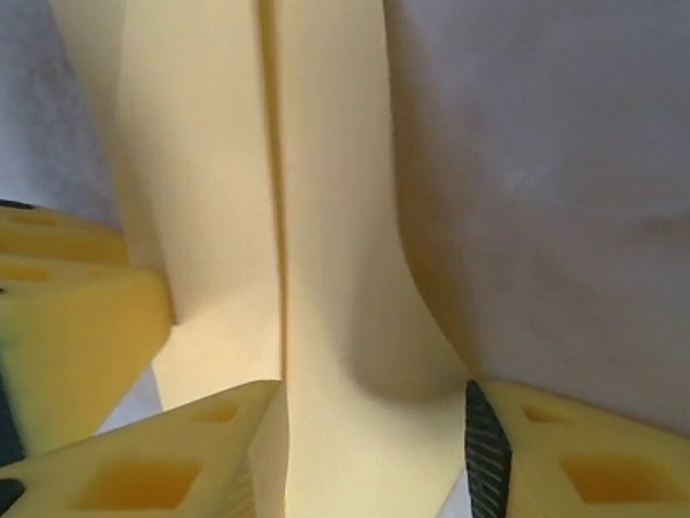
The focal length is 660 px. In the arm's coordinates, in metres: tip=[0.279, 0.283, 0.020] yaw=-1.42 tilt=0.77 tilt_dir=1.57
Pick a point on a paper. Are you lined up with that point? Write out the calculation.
Paper: at (221, 92)
Going straight down, the gripper lands at: (422, 382)
Offset right in the picture ≈ -0.044 m
Offset up in the picture ≈ 0.039 m
Picture right, in the arm's axes = (cos(yaw), sin(yaw)) = (cos(-1.42), sin(-1.42)) = (0.150, -0.989)
Picture up, in the arm's axes = (-sin(yaw), cos(yaw)) = (0.989, 0.150)
Move = offset right × picture right + offset up × picture up = -0.044 × (0.150, -0.989) + 0.039 × (0.989, 0.150) = (0.032, 0.049) m
New position = tip + move = (0.279, 0.283) + (0.032, 0.049) = (0.311, 0.332) m
Distance to move = √(0.032² + 0.049²) = 0.059 m
Lined up (within 0.02 m)? 0.059 ≥ 0.02, so no
